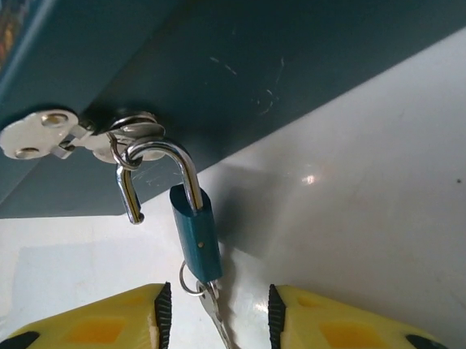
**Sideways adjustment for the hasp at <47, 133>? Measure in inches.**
left: 1.4 in

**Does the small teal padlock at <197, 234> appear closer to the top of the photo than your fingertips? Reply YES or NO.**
YES

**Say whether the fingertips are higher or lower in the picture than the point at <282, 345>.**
higher

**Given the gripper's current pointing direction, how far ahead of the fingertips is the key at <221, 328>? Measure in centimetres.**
0.6 cm

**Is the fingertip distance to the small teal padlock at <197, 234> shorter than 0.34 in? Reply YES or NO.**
NO

